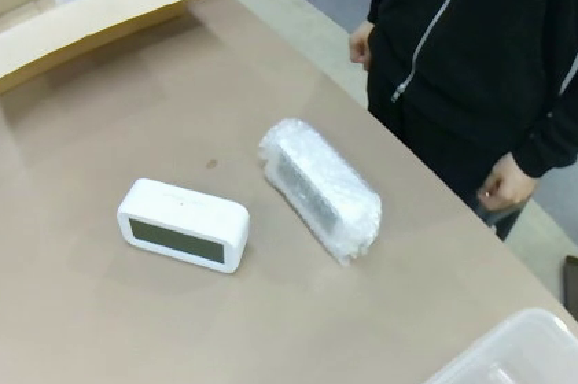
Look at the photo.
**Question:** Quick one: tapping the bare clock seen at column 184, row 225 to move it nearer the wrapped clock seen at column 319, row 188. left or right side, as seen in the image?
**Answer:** Left

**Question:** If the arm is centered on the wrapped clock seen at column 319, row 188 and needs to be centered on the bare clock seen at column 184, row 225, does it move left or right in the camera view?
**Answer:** Left

